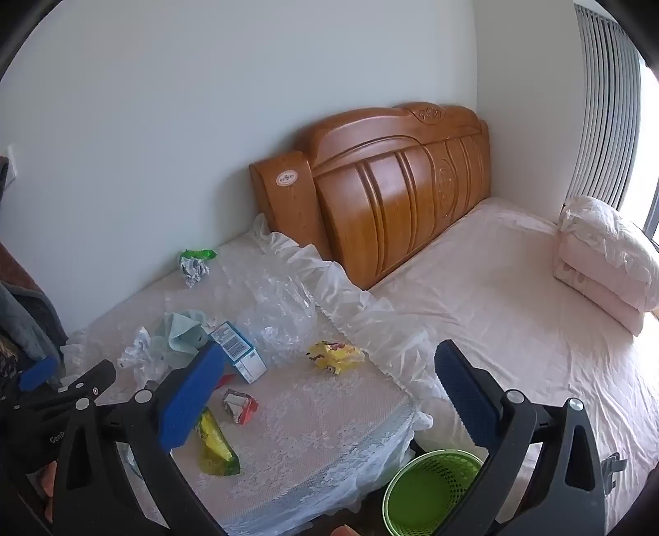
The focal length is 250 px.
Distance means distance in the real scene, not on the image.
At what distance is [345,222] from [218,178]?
14.40 inches

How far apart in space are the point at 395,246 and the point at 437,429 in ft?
2.02

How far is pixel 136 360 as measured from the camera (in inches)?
12.96

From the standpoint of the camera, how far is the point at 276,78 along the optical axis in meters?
0.53

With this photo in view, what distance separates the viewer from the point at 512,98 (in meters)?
0.95

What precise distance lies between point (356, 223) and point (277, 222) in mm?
233

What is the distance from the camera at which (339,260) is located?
748mm

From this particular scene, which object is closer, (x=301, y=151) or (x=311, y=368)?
(x=311, y=368)

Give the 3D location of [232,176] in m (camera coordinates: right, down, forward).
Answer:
(-0.251, -0.249, 0.596)

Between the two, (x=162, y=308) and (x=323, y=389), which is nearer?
(x=323, y=389)

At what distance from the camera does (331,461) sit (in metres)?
0.25

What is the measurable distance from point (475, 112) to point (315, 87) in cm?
124.3

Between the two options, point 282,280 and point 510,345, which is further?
point 510,345

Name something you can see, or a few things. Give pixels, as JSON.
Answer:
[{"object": "green bin", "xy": [428, 491]}]

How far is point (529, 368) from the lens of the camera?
56.1cm

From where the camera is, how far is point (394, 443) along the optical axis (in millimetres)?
323

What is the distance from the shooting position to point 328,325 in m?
0.42

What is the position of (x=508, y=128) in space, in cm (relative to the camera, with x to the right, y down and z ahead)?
(111.1, -88.8, 108.9)
